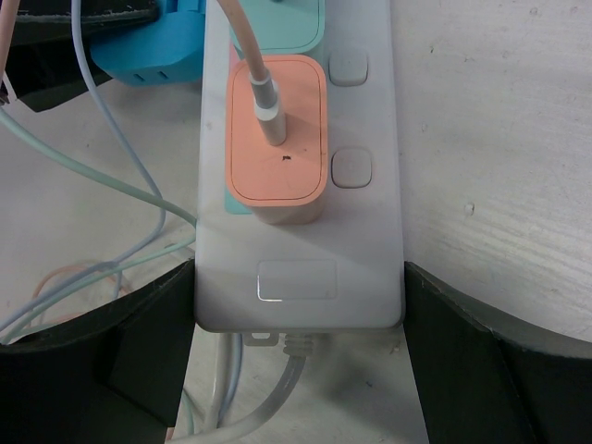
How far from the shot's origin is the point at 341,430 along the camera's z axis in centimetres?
16.1

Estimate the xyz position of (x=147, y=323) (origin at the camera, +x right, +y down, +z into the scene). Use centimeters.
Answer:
(-4.2, 2.5, 9.6)

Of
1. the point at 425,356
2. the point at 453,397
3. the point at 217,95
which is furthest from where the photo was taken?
the point at 217,95

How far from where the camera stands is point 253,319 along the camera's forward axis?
131 mm

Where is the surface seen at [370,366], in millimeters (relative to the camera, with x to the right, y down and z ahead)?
(29, 61, 159)

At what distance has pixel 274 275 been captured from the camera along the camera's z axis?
13.3 centimetres

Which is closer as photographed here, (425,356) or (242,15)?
(242,15)

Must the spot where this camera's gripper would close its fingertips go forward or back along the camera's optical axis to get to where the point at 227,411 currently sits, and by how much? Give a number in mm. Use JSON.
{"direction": "forward", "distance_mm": 39}

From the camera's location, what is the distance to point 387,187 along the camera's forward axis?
13.4cm

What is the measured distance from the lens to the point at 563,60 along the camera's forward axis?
14.1 cm

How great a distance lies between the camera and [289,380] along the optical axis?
17.3 centimetres

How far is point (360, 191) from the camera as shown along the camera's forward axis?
0.440 feet

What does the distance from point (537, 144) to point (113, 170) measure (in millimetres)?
252

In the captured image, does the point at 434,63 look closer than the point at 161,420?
No

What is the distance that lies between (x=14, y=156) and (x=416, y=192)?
346 millimetres

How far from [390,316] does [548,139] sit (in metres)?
0.09

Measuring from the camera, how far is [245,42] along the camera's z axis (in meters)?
0.08

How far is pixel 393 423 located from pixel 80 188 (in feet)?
0.85

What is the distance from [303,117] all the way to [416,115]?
0.08 m

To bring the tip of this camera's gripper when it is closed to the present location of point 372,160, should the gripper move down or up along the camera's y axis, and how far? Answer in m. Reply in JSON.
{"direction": "up", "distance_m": 0.043}

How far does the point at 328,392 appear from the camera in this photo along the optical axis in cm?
16.6

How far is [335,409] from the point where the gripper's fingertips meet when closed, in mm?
67

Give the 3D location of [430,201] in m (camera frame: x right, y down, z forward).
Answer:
(0.055, -0.012, 0.157)

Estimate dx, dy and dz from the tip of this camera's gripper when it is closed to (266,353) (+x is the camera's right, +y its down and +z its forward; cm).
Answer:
(-1.7, 4.5, 3.3)

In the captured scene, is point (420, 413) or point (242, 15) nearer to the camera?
point (242, 15)

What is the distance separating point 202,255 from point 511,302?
0.392 feet

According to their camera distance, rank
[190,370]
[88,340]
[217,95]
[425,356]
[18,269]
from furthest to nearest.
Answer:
1. [18,269]
2. [190,370]
3. [217,95]
4. [425,356]
5. [88,340]
